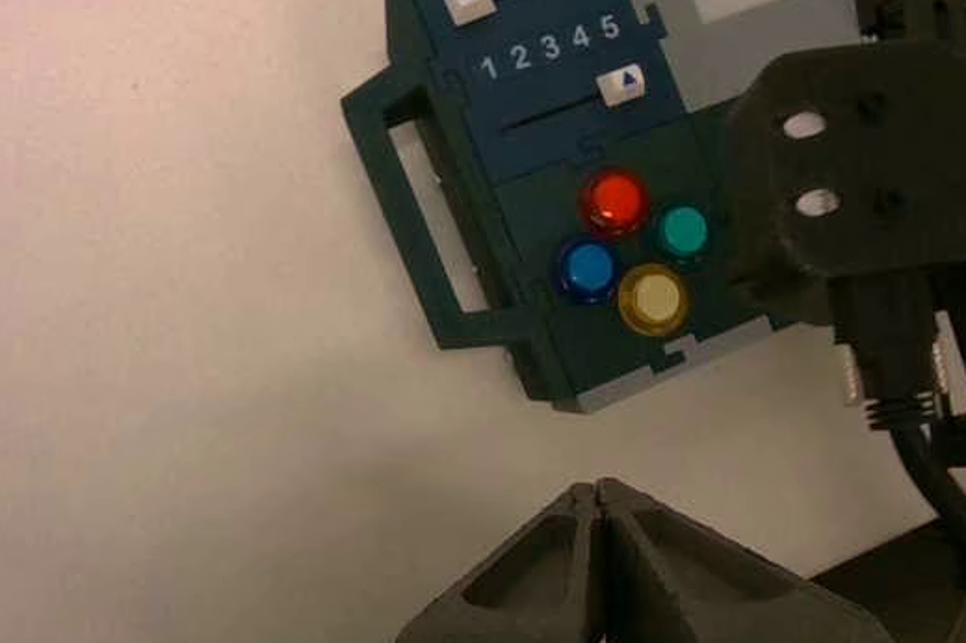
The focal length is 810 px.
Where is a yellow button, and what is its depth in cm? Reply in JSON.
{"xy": [652, 292], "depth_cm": 35.8}
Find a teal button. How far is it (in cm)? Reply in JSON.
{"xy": [686, 227], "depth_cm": 36.0}
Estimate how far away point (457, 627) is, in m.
0.084
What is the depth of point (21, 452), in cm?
39.5
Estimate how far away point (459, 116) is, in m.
0.352
